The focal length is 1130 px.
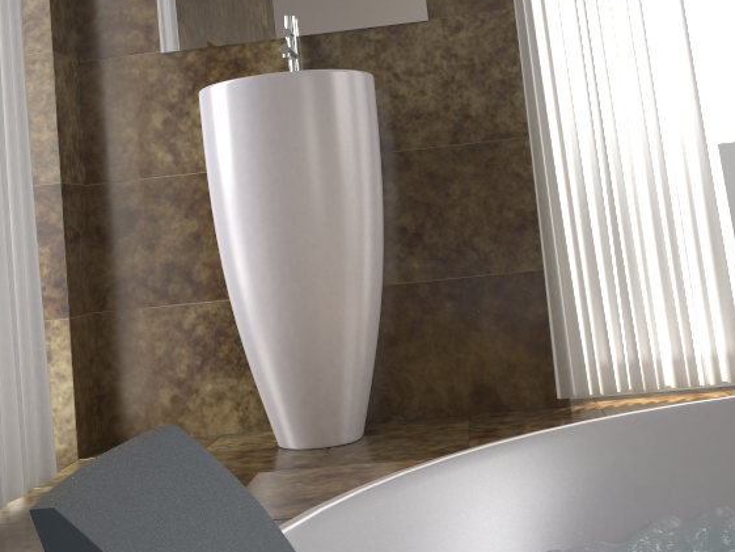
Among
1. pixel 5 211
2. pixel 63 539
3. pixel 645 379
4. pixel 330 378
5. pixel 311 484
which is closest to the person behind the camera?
pixel 63 539

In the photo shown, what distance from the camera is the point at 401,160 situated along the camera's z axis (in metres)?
3.12

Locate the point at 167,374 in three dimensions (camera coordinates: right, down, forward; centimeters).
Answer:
(-55, 26, 320)

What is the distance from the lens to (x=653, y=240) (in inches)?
119

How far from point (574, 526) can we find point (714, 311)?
5.54ft

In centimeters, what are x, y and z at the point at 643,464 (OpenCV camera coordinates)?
(37, 25, 161)

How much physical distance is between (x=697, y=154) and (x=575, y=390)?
690 mm

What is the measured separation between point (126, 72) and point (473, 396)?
51.7 inches

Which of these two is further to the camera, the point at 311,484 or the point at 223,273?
the point at 223,273

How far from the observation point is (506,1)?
307 centimetres

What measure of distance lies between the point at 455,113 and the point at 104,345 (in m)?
1.17

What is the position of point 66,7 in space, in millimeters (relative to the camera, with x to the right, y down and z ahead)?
(-858, -754, 3115)

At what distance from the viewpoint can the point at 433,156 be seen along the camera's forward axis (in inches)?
123

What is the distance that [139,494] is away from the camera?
36.8 inches

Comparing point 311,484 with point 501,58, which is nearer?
point 311,484

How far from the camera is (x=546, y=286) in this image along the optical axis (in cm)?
305

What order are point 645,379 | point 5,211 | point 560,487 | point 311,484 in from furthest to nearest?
point 645,379 → point 5,211 → point 311,484 → point 560,487

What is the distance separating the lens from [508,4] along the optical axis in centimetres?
307

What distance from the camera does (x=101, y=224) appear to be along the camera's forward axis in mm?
3203

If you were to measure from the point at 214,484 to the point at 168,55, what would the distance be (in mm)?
2292

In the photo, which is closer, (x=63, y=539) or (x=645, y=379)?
(x=63, y=539)

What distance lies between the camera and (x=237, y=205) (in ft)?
9.05

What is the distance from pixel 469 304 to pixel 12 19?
1403 mm
